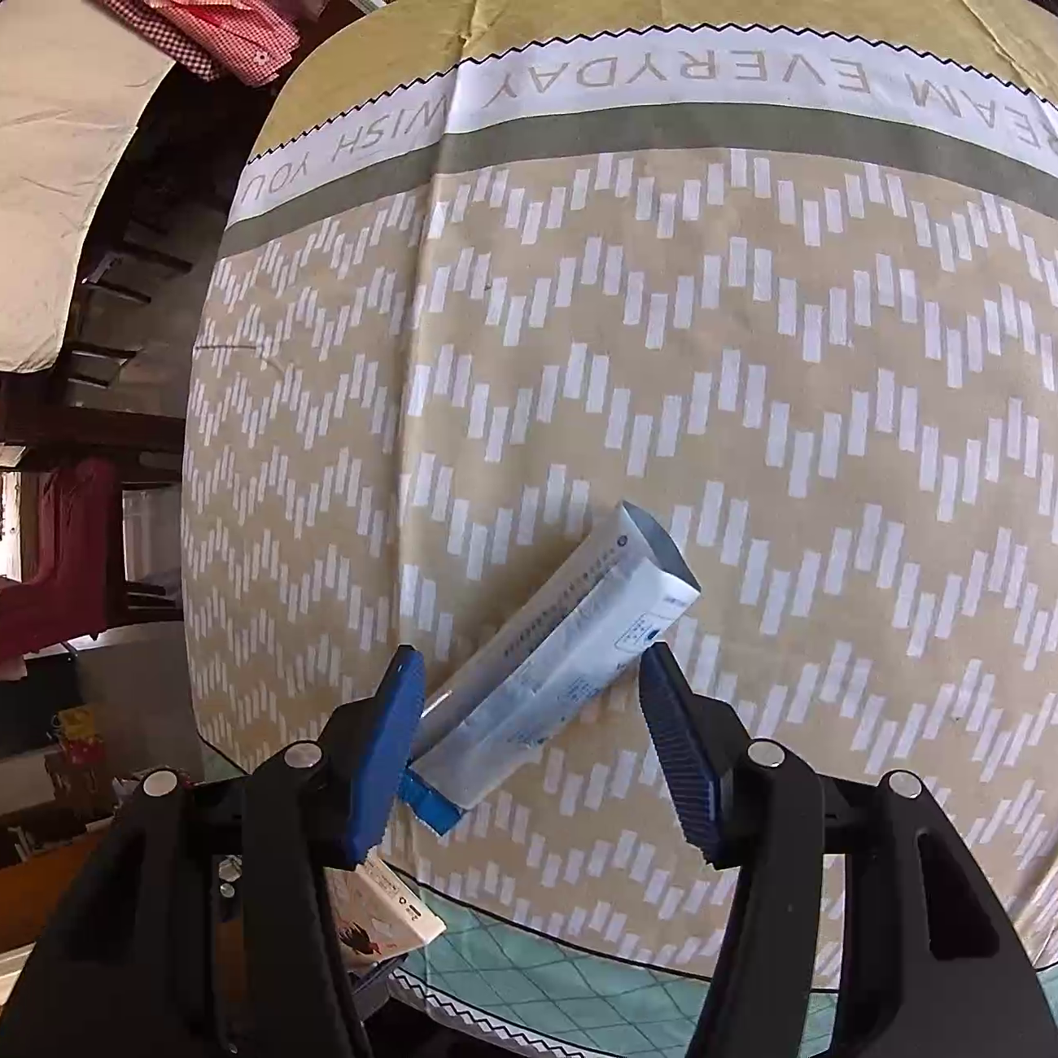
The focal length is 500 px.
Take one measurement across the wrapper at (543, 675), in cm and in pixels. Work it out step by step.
True size: about 3.1 cm
Edges: (498, 631), (579, 711)
Size in the image = sqrt((579 - 498)^2 + (711 - 631)^2) = 114 px
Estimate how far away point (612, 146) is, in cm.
13.4
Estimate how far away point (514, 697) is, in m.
0.13
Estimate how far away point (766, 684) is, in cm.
12.6
